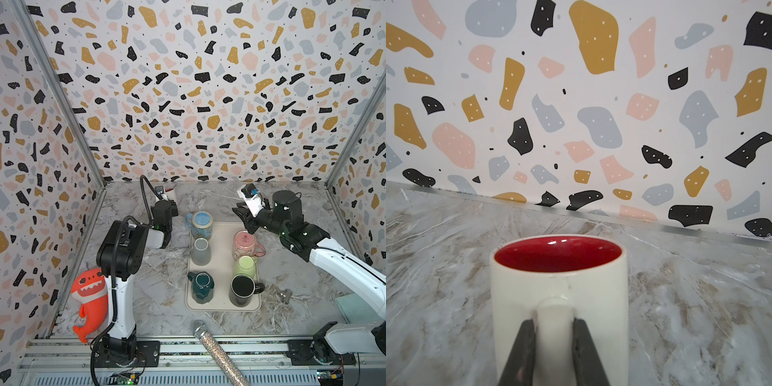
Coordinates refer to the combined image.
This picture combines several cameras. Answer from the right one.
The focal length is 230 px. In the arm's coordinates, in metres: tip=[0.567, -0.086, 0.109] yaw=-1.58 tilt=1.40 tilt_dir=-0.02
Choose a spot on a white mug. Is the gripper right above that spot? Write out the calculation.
White mug: at (559, 284)
Spot straight below the gripper: (558, 332)
Gap right in the picture ≈ -0.001 m
Gap up in the picture ≈ 0.010 m
Picture right, in the arm's axes = (cos(yaw), sin(yaw)) = (cos(-1.58), sin(-1.58)) = (-0.009, -1.000)
Picture up, in the arm's axes = (-sin(yaw), cos(yaw)) = (1.000, -0.009)
Move = gap right × picture right + gap up × picture up = -0.001 × (-0.009, -1.000) + 0.010 × (1.000, -0.009) = (0.010, 0.001) m
New position = tip + move = (0.567, -0.086) + (0.010, 0.001) = (0.577, -0.085) m
Distance to move = √(0.010² + 0.001²) = 0.010 m
Lined up (within 0.02 m)? 0.010 < 0.02, so yes
